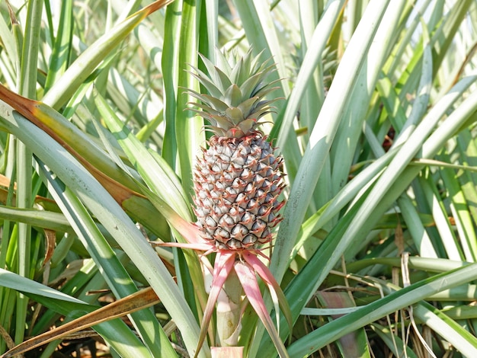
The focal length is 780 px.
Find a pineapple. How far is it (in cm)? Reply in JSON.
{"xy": [237, 155], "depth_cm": 100.7}
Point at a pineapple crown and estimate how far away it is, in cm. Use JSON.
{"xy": [234, 93], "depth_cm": 103.0}
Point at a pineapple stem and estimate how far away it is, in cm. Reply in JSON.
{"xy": [229, 311], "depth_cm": 107.6}
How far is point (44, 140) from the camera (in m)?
1.016
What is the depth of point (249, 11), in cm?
127.3
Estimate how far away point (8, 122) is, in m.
1.010
